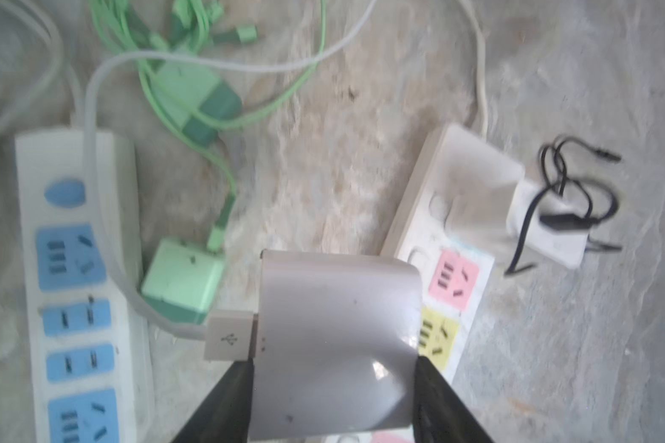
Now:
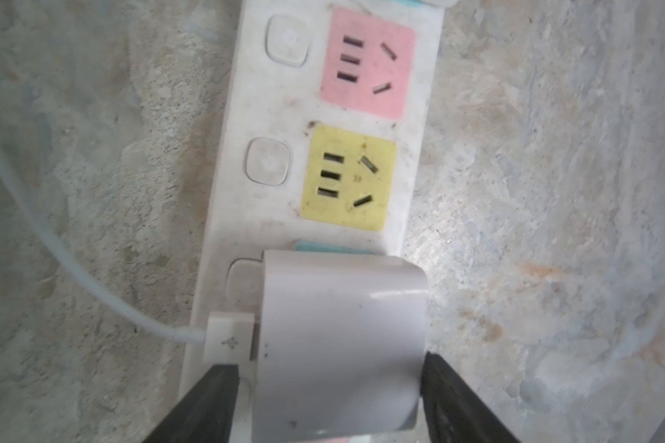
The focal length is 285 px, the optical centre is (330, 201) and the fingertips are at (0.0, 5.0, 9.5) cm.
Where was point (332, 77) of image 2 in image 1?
[435, 283]
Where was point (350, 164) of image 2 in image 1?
[435, 330]
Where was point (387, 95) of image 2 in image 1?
[459, 297]
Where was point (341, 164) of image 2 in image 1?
[430, 329]
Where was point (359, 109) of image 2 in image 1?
[444, 302]
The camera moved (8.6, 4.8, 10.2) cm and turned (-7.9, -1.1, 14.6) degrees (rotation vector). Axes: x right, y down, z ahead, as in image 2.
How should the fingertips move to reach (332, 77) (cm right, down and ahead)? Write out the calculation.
Match in image 1: (435, 283)
Lens distortion: small, but non-square pixels can throw off triangulation
Depth by eye: about 10.5 cm
Right of the camera: about 0.1 cm
Down from the camera: about -4.3 cm
Offset = (right, down, depth) - fingertips = (0.1, -4.3, 10.5) - (0.0, 5.0, 9.5) = (0.1, -9.3, 1.0) cm
Between the fingers? no
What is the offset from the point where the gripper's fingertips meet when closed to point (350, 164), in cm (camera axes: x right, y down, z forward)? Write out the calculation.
Match in image 1: (435, 330)
Lens distortion: small
With the camera's turn undone = (435, 330) rotated by (7.9, 1.1, -14.6) degrees = (460, 257)
Shift in x = 460 - 350 = 110 px
Pixels from centre = 460 - 330 = 130 px
Depth = (focal length * move right - pixels from centre * move ahead) / shift = (285 * 8.6 - 130 * 10.2) / 110 = (2451 - 1326) / 110 = 1125 / 110 = 10.2 cm
Right of the camera = (x - centre x) * depth / focal length = (350 - 330) * 10.2 / 285 = 0.7 cm
Down from the camera = (y - centre y) * depth / focal length = (164 - 201) * 10.2 / 285 = -1.3 cm
Offset = (right, down, depth) - fingertips = (0.7, -1.3, 10.2) - (0.0, 5.0, 9.5) = (0.7, -6.3, 0.7) cm
Between the fingers? no
